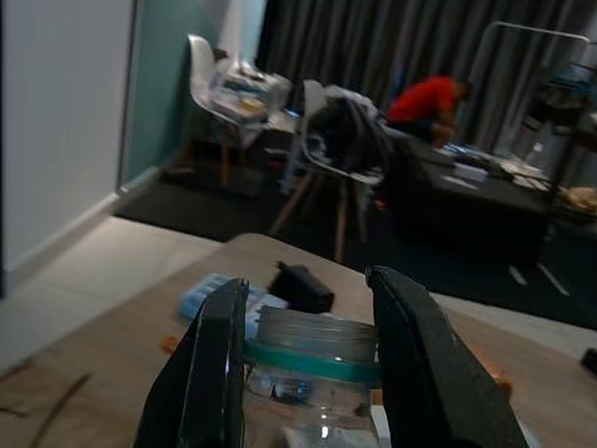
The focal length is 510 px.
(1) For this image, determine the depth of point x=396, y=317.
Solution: Around 3.6 inches.
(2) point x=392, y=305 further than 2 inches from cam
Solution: Yes.
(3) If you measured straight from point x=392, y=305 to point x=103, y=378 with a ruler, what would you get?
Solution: Around 12.2 inches.
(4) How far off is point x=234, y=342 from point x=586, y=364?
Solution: Around 21.6 inches.
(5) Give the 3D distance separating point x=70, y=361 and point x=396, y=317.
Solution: Around 13.1 inches.
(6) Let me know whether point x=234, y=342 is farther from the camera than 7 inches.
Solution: No.
